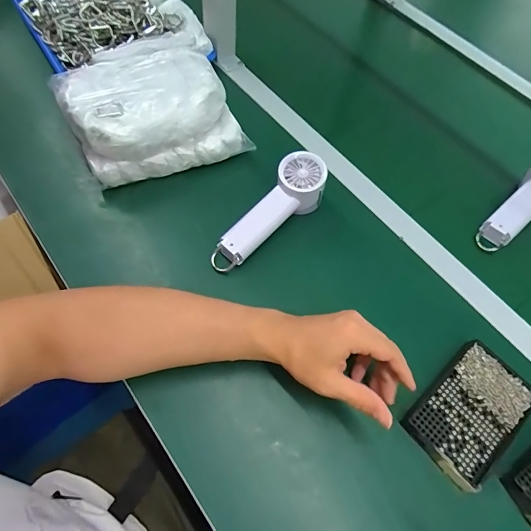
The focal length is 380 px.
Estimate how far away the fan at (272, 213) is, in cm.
50.9
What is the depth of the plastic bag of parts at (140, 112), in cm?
54.7
